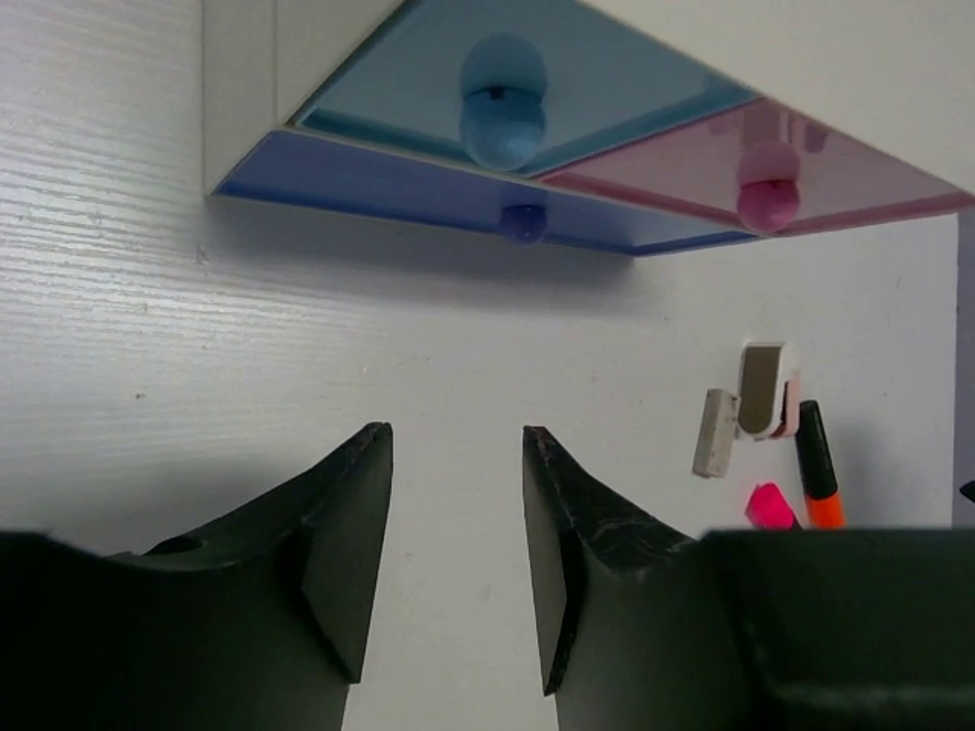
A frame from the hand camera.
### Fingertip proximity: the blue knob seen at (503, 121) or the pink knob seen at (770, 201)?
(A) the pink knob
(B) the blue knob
B

